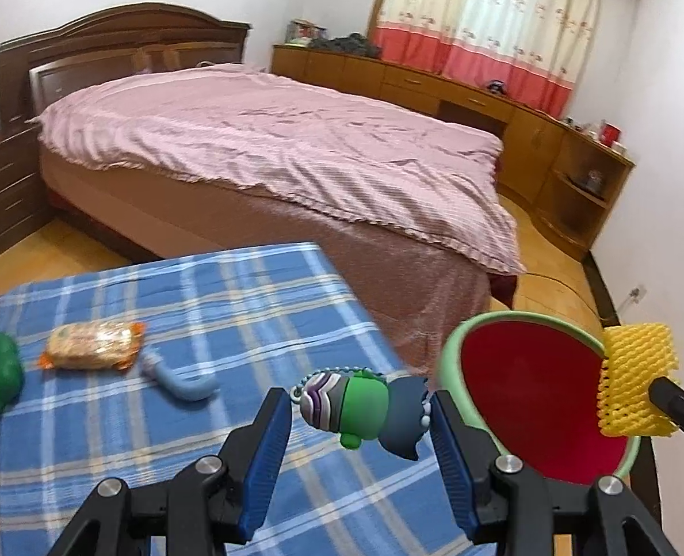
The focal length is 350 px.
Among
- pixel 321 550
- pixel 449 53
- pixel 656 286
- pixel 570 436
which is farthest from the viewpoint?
pixel 449 53

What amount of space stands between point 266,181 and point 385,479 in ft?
2.449

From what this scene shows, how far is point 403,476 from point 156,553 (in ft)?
0.612

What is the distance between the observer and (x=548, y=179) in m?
2.241

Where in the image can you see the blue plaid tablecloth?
(230, 318)

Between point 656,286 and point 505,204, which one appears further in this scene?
point 505,204

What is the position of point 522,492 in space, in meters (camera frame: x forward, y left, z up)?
(0.060, -0.040, -0.047)

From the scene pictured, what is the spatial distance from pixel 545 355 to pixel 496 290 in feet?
1.411

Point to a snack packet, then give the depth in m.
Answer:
(92, 346), 0.247 m

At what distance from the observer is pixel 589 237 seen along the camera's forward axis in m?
1.975

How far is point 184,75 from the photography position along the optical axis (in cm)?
176.9

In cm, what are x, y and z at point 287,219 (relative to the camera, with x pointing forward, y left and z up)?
(80.6, 12.7, 13.6)

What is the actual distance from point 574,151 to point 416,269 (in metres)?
2.169

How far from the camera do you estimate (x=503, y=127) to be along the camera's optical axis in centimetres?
253.6

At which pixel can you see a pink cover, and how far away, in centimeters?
[276,145], 93.5 centimeters

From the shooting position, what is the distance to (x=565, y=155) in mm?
2093

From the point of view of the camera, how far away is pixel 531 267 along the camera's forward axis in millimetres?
1797

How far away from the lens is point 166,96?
57.84 inches

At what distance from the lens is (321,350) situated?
320mm

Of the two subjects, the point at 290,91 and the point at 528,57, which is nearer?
the point at 290,91
